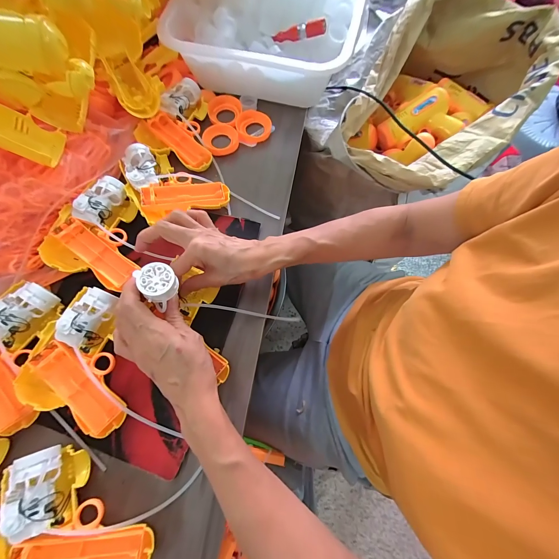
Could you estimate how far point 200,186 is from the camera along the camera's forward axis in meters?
0.378

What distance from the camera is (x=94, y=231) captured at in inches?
13.42

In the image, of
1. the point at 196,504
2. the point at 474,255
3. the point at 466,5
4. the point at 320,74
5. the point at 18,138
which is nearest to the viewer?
the point at 474,255

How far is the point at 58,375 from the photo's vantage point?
0.288 metres

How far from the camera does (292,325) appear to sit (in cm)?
106.7

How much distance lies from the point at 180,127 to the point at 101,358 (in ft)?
1.147

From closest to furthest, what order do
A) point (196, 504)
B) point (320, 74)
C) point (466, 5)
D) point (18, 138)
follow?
1. point (196, 504)
2. point (18, 138)
3. point (320, 74)
4. point (466, 5)

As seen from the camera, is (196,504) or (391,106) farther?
(391,106)

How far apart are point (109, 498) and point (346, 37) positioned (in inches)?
25.68

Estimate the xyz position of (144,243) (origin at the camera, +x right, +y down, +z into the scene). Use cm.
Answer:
(-15.4, -4.1, 29.9)

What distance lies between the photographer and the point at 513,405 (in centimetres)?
16.2

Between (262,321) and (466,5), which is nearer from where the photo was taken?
(262,321)

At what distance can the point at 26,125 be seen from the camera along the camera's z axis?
0.317 m

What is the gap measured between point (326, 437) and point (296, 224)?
0.489m

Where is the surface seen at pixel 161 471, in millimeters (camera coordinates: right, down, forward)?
(-125, 203, 278)

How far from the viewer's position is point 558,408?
14.1cm

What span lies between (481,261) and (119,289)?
1.280ft

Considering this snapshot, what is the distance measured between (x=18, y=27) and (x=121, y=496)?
0.497 meters

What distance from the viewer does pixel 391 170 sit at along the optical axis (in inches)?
17.16

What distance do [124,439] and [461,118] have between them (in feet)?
2.708

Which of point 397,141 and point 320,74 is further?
point 397,141

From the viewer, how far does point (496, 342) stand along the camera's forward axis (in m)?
0.178

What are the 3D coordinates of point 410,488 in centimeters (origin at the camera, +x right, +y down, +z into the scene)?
(10.3, 16.4, 20.6)
